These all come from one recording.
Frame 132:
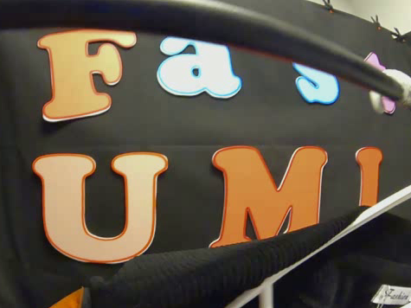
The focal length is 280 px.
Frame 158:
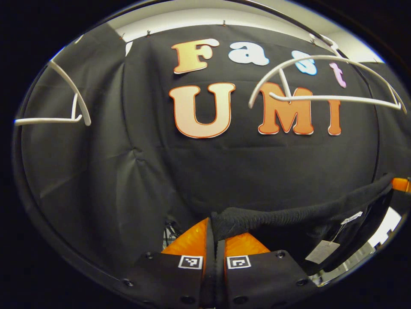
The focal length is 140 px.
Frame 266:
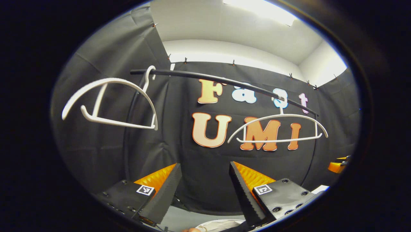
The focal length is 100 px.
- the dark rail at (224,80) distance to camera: 25 cm
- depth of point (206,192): 74 cm
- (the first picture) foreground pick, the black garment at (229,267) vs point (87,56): the black garment at (229,267)
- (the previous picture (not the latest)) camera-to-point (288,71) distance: 52 cm
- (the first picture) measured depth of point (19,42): 61 cm
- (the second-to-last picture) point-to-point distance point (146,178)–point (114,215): 28 cm
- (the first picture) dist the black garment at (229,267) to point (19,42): 83 cm
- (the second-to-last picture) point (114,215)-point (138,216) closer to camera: point (114,215)
